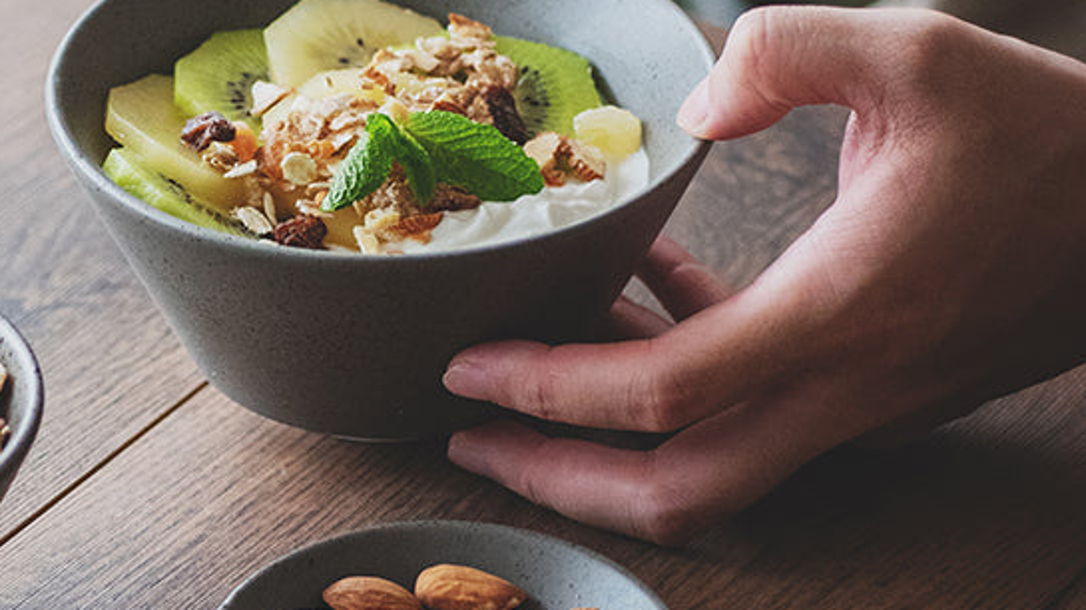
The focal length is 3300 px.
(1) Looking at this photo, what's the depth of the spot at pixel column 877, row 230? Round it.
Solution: 78 cm
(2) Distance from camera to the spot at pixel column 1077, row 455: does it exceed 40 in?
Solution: No
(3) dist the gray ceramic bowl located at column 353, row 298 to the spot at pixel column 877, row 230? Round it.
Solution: 13 cm
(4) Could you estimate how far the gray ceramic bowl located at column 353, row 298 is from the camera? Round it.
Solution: 78 cm
